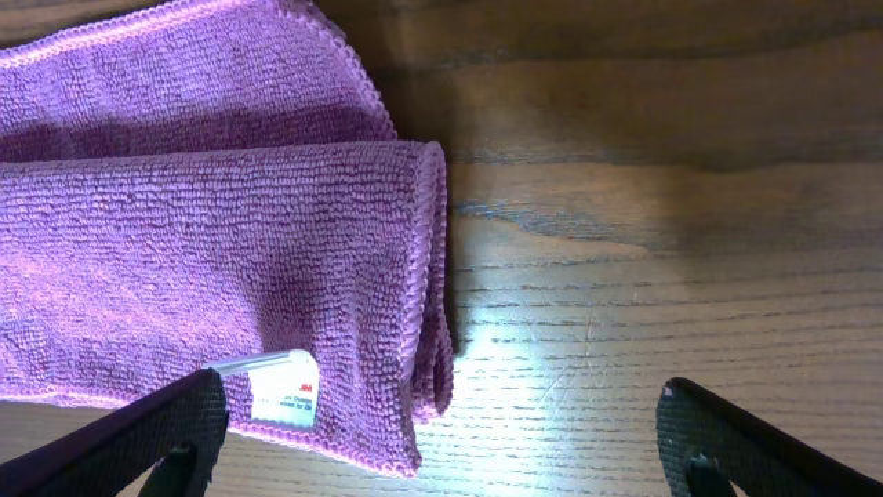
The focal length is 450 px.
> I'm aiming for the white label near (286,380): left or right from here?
left
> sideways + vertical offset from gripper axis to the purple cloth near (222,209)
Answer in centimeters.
5.4 centimeters left, then 3.3 centimeters up
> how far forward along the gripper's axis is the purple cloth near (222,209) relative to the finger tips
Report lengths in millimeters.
34 millimeters
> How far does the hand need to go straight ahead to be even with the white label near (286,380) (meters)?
0.021 meters
